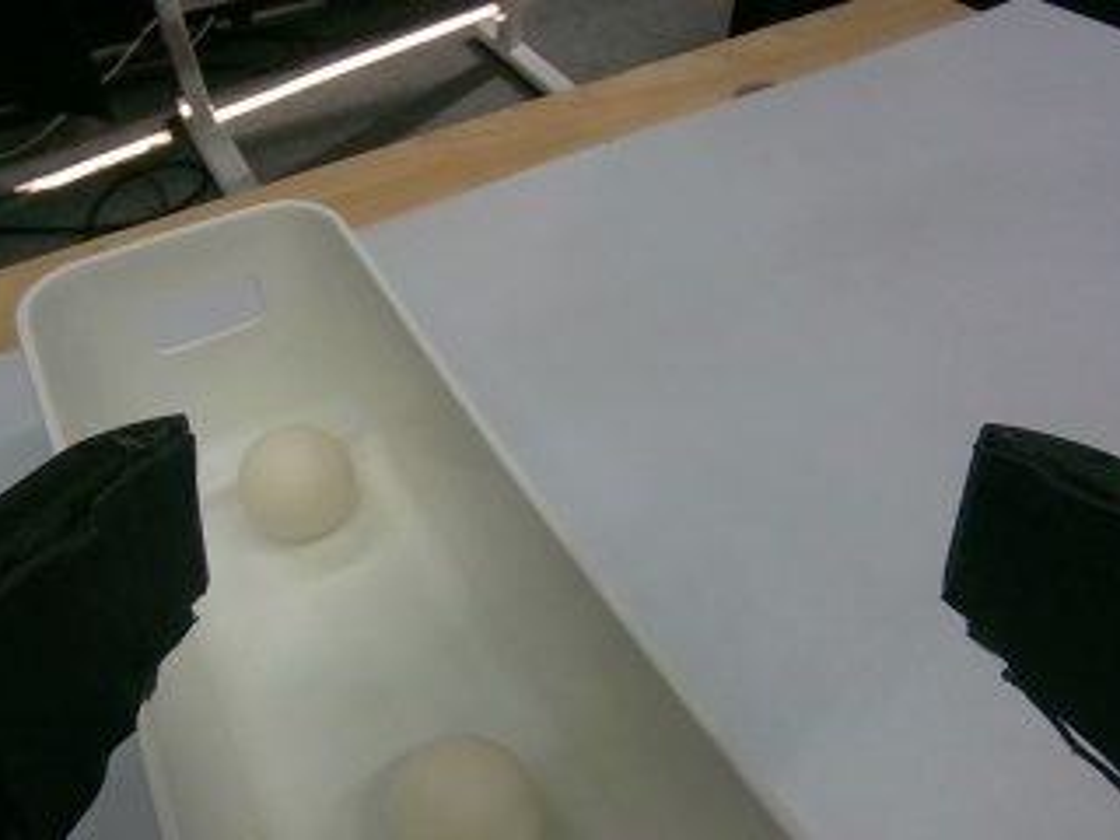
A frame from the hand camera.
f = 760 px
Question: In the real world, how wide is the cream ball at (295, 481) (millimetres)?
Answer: 38 millimetres wide.

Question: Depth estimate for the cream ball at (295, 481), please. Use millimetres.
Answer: That's 252 millimetres.

